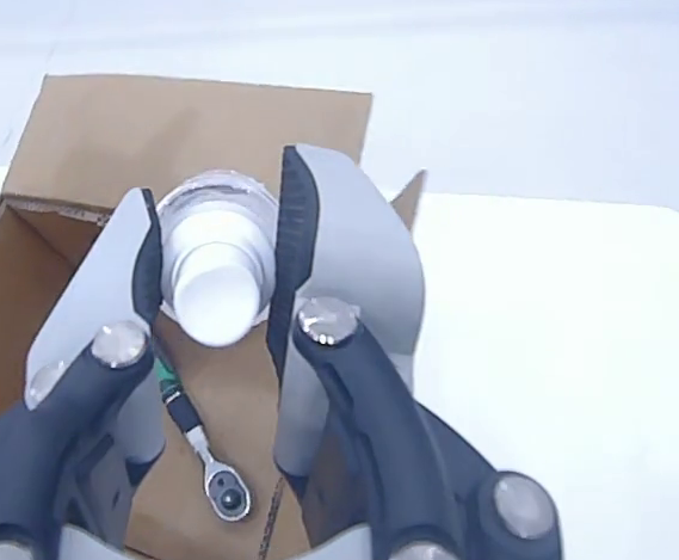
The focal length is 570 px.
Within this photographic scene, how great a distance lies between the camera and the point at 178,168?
1.404 ft

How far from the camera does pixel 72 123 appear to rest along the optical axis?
45.7 cm

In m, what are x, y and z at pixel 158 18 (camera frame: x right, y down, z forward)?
(-0.591, -0.819, 1.720)

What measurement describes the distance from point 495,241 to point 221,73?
1252 millimetres

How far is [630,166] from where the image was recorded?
1.289 metres

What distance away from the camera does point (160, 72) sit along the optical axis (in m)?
1.611

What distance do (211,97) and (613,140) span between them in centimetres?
113.6

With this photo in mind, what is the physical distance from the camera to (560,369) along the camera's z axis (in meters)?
0.505

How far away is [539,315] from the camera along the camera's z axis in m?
0.523

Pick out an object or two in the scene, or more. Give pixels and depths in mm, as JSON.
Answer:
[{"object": "small white bottle", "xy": [211, 283], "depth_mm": 142}]

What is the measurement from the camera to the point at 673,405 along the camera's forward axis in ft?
1.591

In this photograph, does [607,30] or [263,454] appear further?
[607,30]

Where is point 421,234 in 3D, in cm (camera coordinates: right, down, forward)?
(7.5, -3.6, 56.7)

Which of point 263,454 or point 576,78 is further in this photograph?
point 576,78

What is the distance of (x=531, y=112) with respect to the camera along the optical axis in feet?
4.523

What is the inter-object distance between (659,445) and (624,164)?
0.966m

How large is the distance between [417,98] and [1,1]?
1.666m

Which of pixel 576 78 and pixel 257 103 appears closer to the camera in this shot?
pixel 257 103
